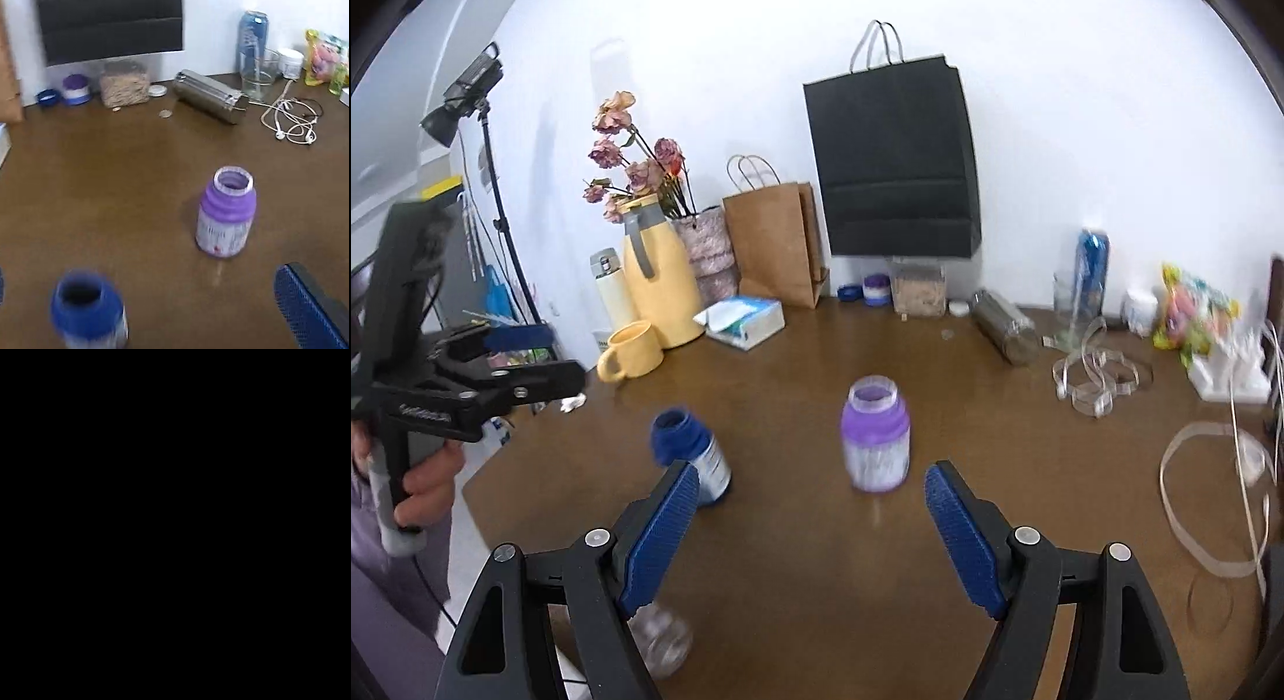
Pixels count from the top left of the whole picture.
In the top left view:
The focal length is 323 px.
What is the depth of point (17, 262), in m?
0.367
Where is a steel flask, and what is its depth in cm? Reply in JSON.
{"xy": [211, 97], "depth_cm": 57.9}
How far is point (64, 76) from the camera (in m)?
0.670
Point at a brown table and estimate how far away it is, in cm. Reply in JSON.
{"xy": [88, 172], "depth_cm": 49.2}
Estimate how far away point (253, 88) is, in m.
0.631
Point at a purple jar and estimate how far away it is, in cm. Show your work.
Pixel: (226, 219)
Edges: (198, 205), (254, 218)
Apparent size = √((254 − 198)² + (218 − 205)²) = 57 px
Physical size ≈ 6.2 cm
Depth = focal length × physical size / apparent size = 323 × 6.2 / 57 = 35.1 cm
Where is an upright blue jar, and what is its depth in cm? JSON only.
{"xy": [91, 321], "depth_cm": 22.4}
